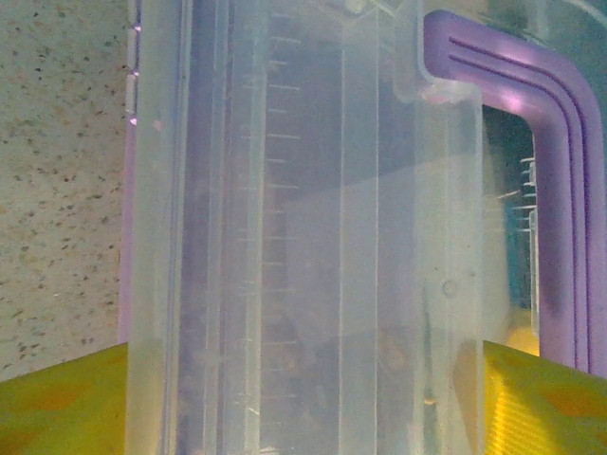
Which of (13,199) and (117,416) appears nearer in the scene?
(117,416)

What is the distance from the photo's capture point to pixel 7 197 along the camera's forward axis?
14.8 centimetres

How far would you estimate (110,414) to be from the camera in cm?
7.1

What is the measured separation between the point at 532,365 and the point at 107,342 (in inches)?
6.79

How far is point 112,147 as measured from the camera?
0.579ft

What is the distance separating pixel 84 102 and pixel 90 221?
55 mm

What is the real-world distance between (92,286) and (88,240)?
0.071ft

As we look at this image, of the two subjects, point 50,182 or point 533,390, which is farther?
point 50,182

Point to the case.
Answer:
(303, 218)

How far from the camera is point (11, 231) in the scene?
0.490ft

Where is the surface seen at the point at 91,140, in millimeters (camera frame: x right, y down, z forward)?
(-98, -40, 170)

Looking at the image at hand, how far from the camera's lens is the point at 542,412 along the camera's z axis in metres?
0.061

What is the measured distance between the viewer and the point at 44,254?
0.514 feet

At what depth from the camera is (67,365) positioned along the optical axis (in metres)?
0.077

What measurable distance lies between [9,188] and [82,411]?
12.8 cm

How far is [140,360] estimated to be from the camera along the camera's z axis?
8.3 cm

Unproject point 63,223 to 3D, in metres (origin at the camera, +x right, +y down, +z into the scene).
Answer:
(-0.106, -0.002, 0.162)

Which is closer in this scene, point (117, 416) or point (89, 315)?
point (117, 416)
